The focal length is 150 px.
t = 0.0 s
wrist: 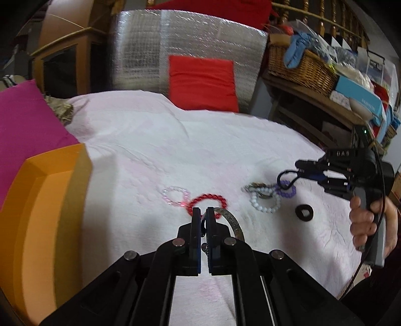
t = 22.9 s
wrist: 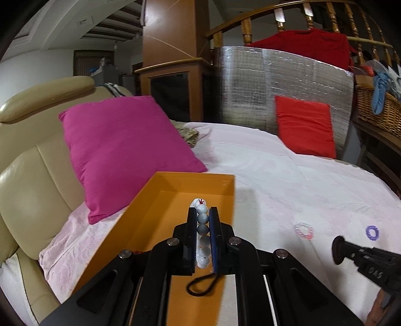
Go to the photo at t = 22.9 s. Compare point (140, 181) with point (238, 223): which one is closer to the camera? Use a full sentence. Of point (140, 181) and point (238, 223), the lower depth value goes to point (238, 223).
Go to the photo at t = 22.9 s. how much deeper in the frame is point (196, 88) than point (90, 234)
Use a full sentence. How much farther point (196, 88) is than point (90, 234) from the camera: 51.0 centimetres.
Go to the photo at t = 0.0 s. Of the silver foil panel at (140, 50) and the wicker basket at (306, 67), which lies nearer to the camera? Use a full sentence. Comparing the silver foil panel at (140, 50) with the wicker basket at (306, 67), the nearer to the camera is the wicker basket.
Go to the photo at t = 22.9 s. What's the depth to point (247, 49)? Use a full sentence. The estimated depth of point (247, 49) from the camera is 71.5 centimetres.
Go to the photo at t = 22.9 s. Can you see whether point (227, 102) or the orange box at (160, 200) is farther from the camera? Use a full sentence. Between point (227, 102) and the orange box at (160, 200), the greater distance from the camera belongs to point (227, 102).
